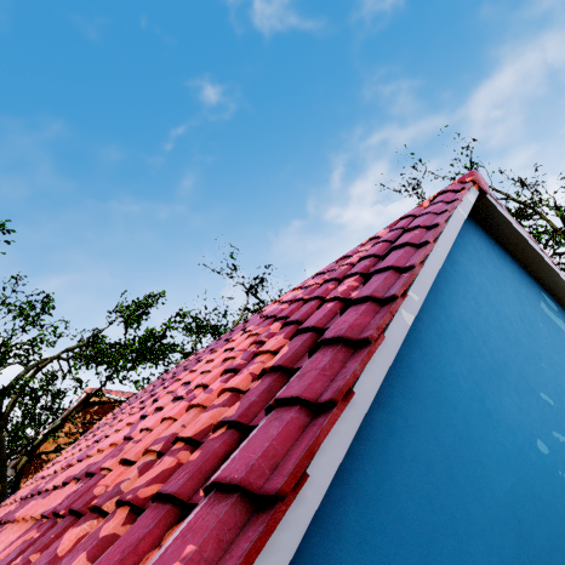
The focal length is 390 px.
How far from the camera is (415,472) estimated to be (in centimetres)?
228

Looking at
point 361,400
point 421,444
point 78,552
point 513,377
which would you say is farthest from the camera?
point 513,377

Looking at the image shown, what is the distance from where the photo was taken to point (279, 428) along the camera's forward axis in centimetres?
164

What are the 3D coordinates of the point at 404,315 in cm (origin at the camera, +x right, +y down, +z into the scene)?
(77, 22, 241)

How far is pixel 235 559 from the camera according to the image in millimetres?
1161

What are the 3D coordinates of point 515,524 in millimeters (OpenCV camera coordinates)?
(1724, 1795, 2714)

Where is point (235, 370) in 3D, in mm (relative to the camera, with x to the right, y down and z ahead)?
(-432, 839, 3608)

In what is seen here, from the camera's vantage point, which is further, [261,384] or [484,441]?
[484,441]

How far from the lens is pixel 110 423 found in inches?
296

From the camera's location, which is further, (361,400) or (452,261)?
(452,261)

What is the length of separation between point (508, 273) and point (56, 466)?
28.6 feet

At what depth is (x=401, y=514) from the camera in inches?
80.9

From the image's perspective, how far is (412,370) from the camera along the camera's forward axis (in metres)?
2.74

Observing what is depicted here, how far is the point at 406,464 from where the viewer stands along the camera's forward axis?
226 centimetres

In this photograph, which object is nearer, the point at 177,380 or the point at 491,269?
the point at 491,269

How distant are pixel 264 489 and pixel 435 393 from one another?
73.6 inches

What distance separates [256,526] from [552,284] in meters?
6.66

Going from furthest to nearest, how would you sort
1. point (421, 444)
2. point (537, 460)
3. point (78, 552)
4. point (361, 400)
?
point (537, 460) > point (421, 444) > point (78, 552) > point (361, 400)

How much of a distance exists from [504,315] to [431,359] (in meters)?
2.09

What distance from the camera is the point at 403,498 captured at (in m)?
2.11

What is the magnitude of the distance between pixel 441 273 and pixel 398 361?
1.52 metres

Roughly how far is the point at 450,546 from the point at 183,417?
83.4 inches

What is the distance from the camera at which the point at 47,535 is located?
276cm
